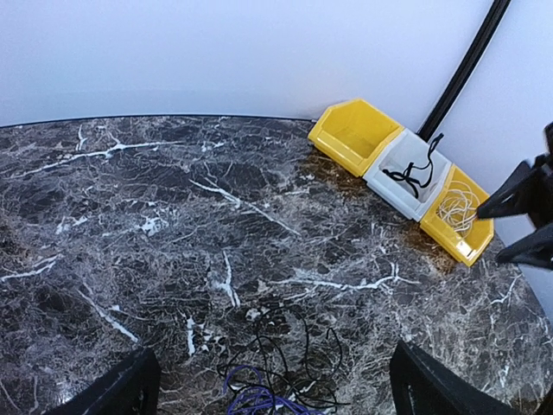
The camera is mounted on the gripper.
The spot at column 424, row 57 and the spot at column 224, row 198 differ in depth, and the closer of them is the spot at column 224, row 198.
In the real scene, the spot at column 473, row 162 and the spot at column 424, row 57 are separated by 12.2 in, point to point.
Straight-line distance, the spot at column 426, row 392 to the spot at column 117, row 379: 3.5 in.
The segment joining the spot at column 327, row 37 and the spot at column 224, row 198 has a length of 14.7 in.
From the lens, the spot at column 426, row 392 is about 2.6 in away.
